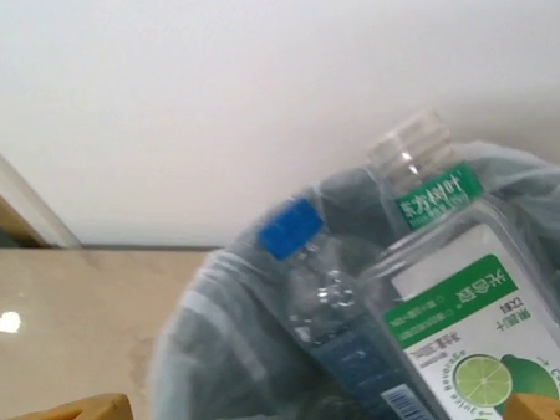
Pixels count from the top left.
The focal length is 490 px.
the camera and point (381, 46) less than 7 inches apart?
No.
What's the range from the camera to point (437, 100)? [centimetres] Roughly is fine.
Depth: 41 centimetres.
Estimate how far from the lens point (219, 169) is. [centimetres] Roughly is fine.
Point (219, 169) sits about 55 centimetres away.
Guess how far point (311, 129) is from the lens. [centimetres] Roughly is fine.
It's roughly 48 centimetres from the lens.
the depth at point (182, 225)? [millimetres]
Approximately 658 millimetres.
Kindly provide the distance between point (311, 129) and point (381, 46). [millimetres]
roughly 111 millimetres
